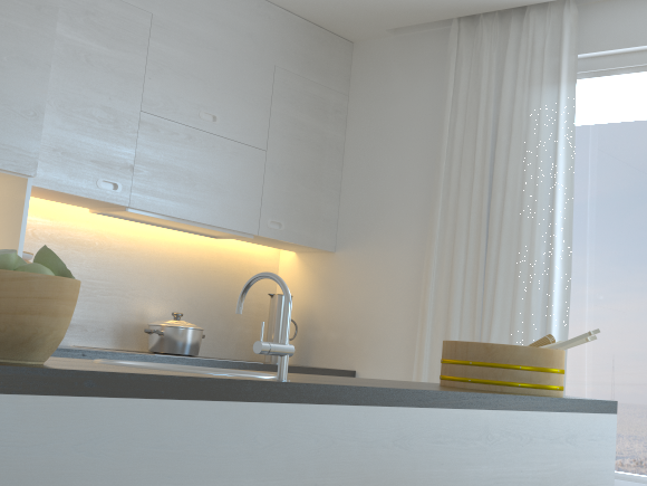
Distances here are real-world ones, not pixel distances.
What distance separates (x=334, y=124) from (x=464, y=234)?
1.01 meters

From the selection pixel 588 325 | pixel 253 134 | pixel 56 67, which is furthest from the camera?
pixel 253 134

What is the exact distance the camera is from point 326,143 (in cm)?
516

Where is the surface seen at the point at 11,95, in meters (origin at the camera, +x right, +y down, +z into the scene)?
(-1.11, -0.52, 3.48)

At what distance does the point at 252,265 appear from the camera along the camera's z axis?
17.4 ft

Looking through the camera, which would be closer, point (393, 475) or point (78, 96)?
point (393, 475)

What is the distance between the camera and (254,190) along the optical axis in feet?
15.6

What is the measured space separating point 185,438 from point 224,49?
10.3ft

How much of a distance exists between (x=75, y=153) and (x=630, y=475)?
8.64 ft

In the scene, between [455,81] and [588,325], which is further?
[455,81]

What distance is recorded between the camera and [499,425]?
2520 millimetres

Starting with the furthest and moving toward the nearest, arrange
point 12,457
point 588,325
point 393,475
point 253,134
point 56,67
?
1. point 253,134
2. point 588,325
3. point 56,67
4. point 393,475
5. point 12,457

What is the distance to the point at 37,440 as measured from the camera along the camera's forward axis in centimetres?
146

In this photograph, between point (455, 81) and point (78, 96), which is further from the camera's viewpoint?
point (455, 81)

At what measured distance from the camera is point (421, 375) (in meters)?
4.67

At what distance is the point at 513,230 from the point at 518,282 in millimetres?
240

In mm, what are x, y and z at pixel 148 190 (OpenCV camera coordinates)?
(-749, -226, 4225)

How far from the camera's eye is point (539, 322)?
14.3 ft

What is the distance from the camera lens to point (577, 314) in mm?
4413

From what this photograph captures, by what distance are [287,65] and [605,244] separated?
5.81 feet

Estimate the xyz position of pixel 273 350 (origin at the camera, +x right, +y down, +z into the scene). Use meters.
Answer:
(-0.10, 0.21, 1.94)

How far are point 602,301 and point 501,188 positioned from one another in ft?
2.22

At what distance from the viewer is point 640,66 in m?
4.37
